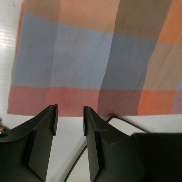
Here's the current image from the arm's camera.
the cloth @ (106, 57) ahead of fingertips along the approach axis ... 0.134m.
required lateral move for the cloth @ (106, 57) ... Right.
